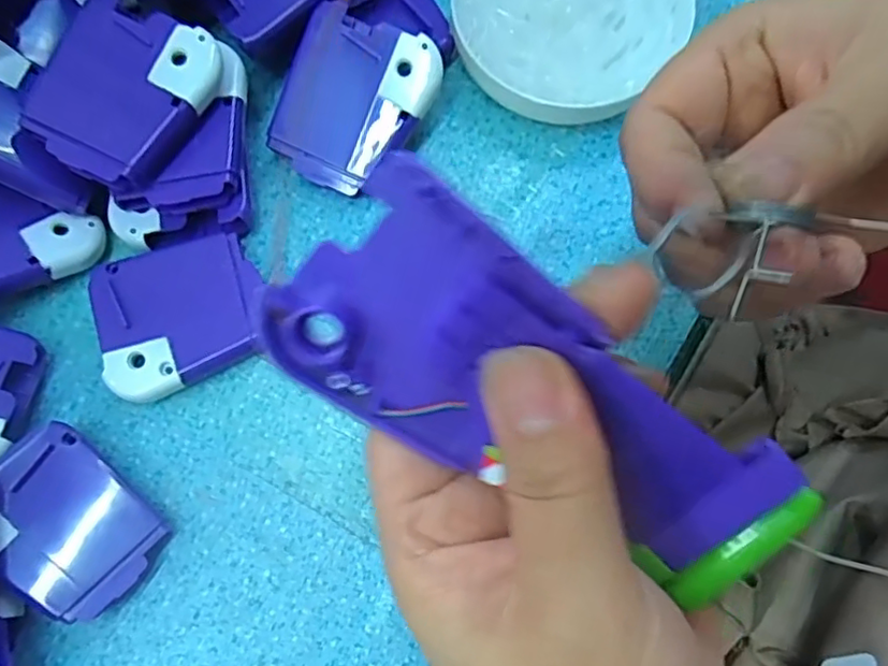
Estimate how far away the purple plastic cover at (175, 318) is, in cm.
23.4
